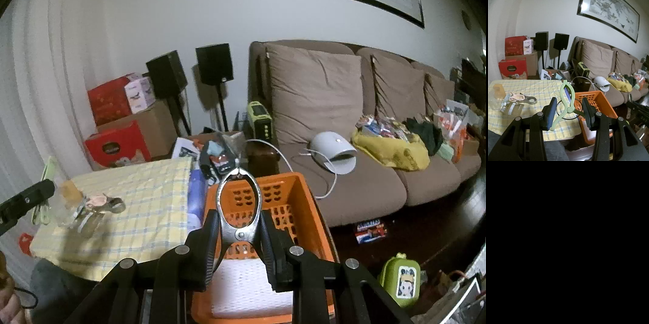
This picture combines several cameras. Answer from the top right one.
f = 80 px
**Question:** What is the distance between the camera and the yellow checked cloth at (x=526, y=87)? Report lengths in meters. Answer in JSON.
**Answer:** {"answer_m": 0.432}

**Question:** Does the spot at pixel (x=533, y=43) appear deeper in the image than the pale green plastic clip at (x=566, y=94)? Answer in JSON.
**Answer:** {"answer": true}

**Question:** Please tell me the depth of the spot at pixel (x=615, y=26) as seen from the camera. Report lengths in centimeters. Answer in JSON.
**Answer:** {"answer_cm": 98.4}

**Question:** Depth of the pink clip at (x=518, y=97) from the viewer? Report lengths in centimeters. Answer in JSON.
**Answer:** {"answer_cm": 34.2}

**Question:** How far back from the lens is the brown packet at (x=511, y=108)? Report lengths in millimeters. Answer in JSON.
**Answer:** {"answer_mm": 279}

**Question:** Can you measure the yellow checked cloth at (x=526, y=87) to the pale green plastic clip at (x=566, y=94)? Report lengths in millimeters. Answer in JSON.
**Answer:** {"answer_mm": 261}

